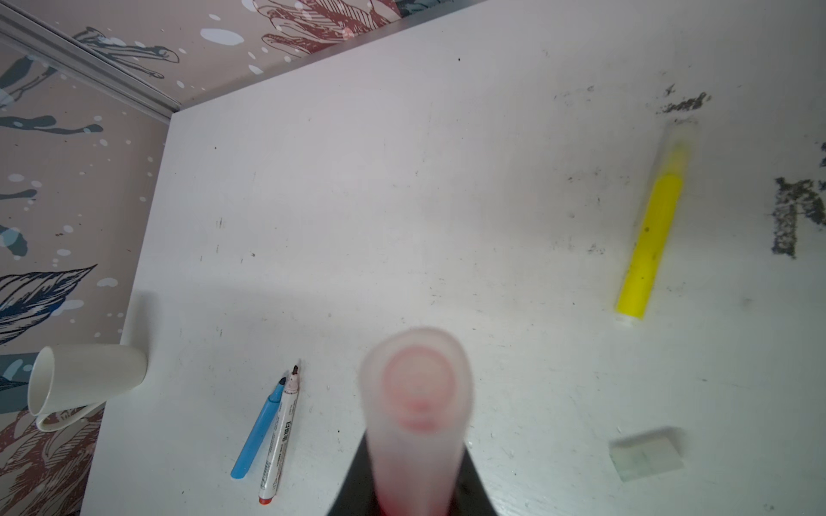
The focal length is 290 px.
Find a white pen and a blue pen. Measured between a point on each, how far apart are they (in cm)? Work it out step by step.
White pen: pixel (276, 454), depth ≈ 30.1 cm
Blue pen: pixel (271, 407), depth ≈ 31.9 cm
Offset across the image ≈ 4.0 cm
Depth offset = 31.9 - 30.1 = 1.8 cm
Total distance = √(offset across the image² + depth offset²) = √(4.0² + 1.8²) = 4.4 cm
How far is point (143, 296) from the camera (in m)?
0.503
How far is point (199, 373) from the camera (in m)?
0.402
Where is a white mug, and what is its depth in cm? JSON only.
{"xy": [81, 375], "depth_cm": 39.4}
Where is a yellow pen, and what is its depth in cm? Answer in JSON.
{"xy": [675, 153], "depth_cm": 20.7}
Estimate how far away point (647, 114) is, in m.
0.219
